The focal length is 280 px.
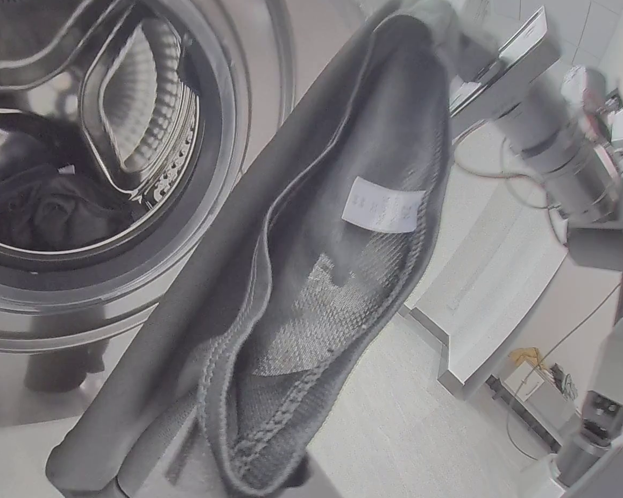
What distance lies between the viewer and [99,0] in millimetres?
237

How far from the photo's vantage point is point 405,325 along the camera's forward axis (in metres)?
2.19

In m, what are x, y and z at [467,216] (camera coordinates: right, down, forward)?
(1.280, -0.245, 2.219)

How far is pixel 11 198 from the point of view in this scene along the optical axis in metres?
0.20

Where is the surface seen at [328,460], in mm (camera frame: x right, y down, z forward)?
(75, 550, 648)

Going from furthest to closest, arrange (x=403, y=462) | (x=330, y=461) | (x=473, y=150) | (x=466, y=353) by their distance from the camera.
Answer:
(x=473, y=150) → (x=466, y=353) → (x=403, y=462) → (x=330, y=461)

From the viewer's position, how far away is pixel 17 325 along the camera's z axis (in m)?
0.18

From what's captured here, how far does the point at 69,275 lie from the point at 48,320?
0.06 metres

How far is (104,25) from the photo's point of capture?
263mm

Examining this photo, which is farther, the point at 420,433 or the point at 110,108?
the point at 420,433

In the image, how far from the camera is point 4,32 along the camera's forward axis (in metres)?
0.16

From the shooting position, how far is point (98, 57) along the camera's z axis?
27.9 centimetres

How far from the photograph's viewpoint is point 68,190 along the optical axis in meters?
0.24

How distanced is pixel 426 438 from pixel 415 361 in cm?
67.5

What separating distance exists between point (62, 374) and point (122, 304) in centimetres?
15.0

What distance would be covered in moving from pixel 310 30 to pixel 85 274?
0.36 meters

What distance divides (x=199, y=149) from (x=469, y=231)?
241.4 centimetres

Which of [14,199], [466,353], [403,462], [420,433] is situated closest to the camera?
[14,199]

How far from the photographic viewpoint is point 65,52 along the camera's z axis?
23.7cm

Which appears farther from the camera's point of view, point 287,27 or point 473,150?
point 473,150

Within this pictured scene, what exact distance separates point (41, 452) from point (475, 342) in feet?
6.45

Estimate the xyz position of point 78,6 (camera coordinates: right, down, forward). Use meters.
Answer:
(-0.304, -0.357, 0.218)

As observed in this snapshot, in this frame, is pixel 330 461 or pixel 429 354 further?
pixel 429 354
